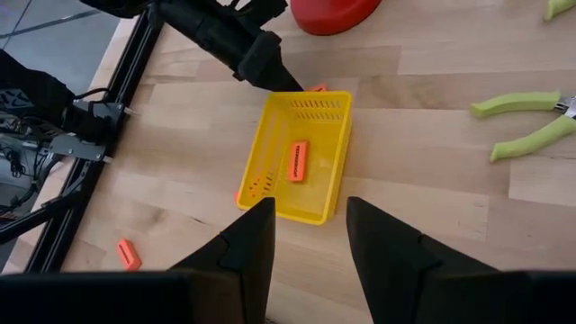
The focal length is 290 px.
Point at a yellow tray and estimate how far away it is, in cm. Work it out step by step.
Pixel: (304, 116)
Edges: (283, 216), (311, 92)
Size in the image = √((311 − 283)² + (216 − 92)²) = 127 px
Physical size ≈ 15.8 cm
Depth = focal length × physical size ÷ size in the image = 290 × 15.8 ÷ 127 = 36.1 cm
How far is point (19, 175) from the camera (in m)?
2.141
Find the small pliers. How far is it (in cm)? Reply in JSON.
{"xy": [531, 100], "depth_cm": 28.4}
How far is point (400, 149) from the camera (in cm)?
34.3
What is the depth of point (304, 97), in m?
0.360
